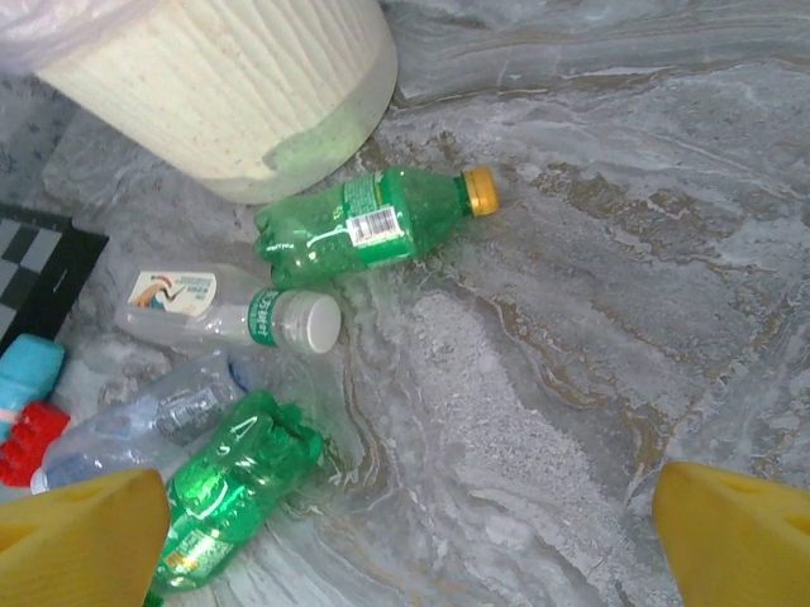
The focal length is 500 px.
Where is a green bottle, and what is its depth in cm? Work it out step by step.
Location: (384, 218)
Edges: (255, 250), (495, 189)
Size in the image = √((495 − 255)² + (250 − 189)²) = 248 px
True size ≈ 16.0 cm
Depth = focal length × true size ÷ size in the image = 500 × 16.0 ÷ 248 = 32.3 cm
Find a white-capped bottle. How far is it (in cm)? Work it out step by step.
Location: (193, 304)
Edges: (226, 341), (230, 266)
Size in the image = √((230 − 226)² + (341 − 266)²) = 75 px
True size ≈ 5.2 cm
Depth = focal length × true size ÷ size in the image = 500 × 5.2 ÷ 75 = 34.7 cm
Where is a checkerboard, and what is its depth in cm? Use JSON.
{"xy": [48, 258], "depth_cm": 45.5}
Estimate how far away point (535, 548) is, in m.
0.25
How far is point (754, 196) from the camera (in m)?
0.27
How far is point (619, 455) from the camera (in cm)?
25.0
